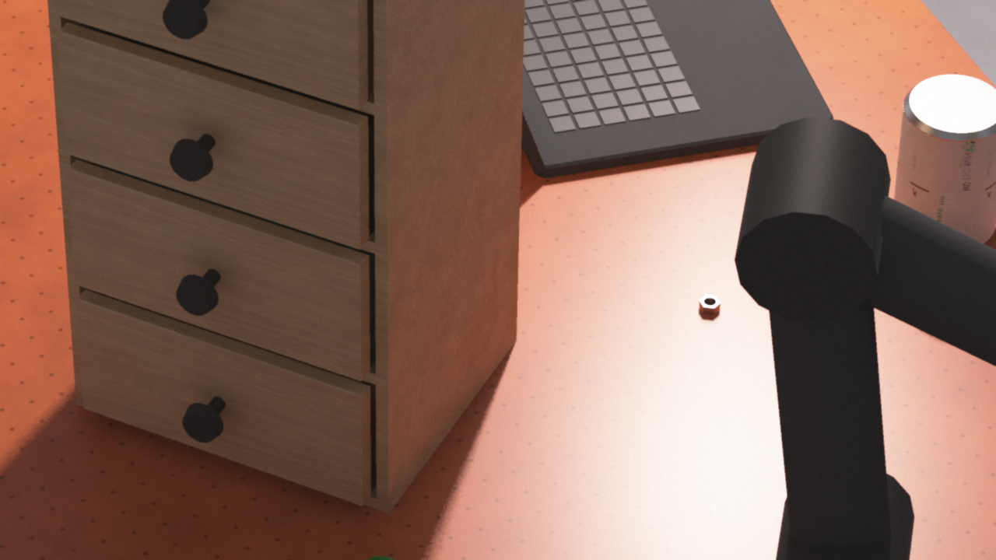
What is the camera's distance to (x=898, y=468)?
105.04 inches

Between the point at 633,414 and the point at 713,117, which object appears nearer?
the point at 633,414

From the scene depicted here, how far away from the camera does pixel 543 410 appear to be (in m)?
2.707

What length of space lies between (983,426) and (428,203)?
1.434 feet

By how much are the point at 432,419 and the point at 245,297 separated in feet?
0.577

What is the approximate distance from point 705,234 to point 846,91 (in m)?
0.203

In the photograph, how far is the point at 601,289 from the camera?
2.803 m

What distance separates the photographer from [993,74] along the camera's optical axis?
4.205m

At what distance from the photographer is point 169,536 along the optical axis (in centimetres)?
260.8

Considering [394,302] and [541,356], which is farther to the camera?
[541,356]

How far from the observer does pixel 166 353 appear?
2615 mm

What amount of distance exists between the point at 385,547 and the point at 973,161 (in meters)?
0.509

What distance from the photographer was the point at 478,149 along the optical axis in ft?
8.455

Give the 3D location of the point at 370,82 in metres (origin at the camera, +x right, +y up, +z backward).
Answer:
(-0.077, 0.119, -2.414)

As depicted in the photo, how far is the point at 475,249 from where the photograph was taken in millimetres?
2628

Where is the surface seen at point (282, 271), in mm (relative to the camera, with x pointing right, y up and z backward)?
(-136, 6, -2519)

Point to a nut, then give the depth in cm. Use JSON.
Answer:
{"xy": [710, 301], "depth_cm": 279.1}

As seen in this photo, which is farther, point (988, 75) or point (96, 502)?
point (988, 75)
